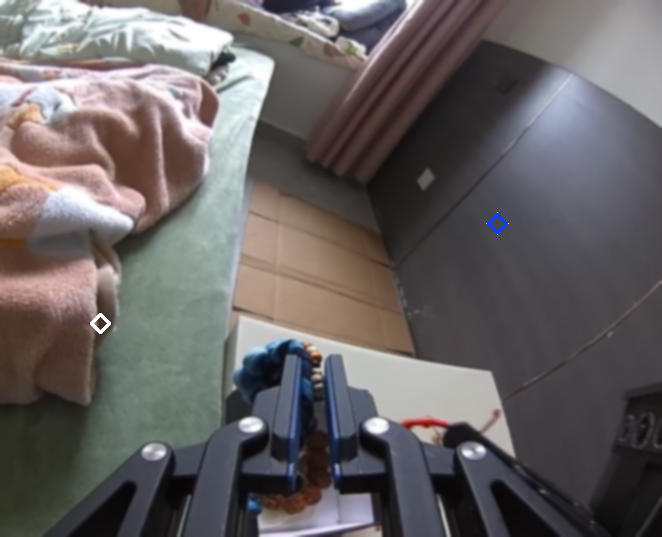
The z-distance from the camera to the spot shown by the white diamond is 17.1 centimeters.
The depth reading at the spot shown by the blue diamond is 96.5 centimeters.
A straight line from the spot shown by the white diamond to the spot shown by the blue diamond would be 109.7 centimeters long.
